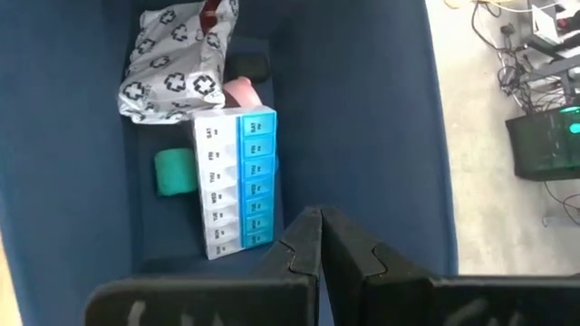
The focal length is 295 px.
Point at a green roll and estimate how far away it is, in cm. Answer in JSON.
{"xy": [174, 172], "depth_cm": 34.5}
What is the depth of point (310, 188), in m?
0.40
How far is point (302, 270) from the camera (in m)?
0.06
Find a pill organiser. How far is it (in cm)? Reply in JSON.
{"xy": [237, 181], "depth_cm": 33.8}
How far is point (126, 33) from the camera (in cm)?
34.1
